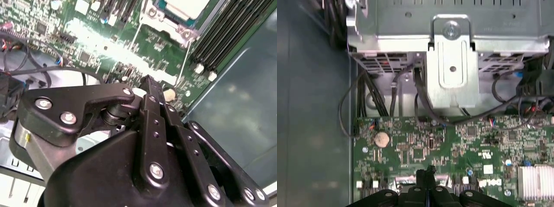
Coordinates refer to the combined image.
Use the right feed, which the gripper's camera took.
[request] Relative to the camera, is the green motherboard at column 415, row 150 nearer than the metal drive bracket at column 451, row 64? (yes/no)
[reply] no
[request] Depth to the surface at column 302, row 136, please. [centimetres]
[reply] Roughly 13.2 centimetres from the viewpoint.
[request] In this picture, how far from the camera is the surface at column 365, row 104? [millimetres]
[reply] It's 254 millimetres away.
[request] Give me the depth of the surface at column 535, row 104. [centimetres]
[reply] Depth: 23.2 centimetres.
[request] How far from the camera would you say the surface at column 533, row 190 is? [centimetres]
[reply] 22.9 centimetres, roughly.
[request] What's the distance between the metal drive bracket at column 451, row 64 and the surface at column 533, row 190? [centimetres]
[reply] ~20.9 centimetres
